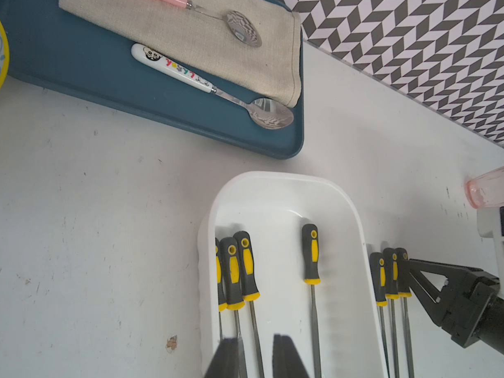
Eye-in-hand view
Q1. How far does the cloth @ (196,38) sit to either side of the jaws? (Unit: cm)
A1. About 4.6 cm left, I think.

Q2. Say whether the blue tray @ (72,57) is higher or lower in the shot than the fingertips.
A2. In the shot, the blue tray @ (72,57) appears higher than the fingertips.

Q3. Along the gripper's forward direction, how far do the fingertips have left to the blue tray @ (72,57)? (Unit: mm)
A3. 226 mm.

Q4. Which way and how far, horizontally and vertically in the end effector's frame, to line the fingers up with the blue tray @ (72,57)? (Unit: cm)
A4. Move 15.7 cm left and 6.9 cm up.

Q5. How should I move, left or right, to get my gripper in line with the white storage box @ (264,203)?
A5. The white storage box @ (264,203)? right.

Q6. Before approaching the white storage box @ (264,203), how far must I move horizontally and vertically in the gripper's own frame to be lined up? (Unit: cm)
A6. Shift 3.4 cm right and 7.5 cm down.

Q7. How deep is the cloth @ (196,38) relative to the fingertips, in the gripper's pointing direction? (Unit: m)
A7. Close to 0.299 m.

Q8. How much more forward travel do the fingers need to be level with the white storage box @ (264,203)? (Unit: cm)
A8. 21.2 cm or so.

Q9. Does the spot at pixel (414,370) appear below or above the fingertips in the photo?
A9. In the photo, the spot at pixel (414,370) is below the fingertips.

